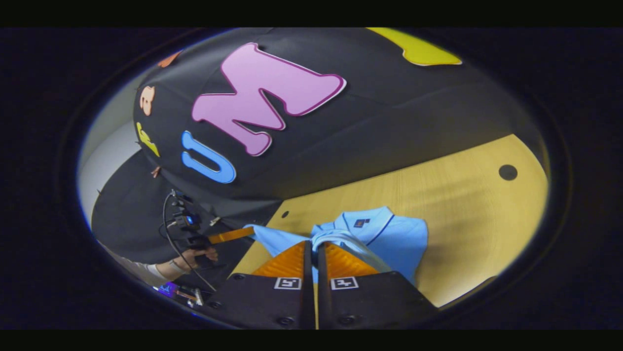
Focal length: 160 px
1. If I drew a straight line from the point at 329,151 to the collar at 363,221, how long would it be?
The distance is about 25.9 cm.
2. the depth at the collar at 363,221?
About 39.9 cm.
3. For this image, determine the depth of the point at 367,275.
Roughly 6.9 cm.
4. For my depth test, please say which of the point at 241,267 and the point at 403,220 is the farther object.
That's the point at 241,267.
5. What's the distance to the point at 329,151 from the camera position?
Maybe 48.3 cm.
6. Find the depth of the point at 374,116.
That's 33.9 cm.
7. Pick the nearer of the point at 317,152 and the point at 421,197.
Pretty sure it's the point at 421,197.
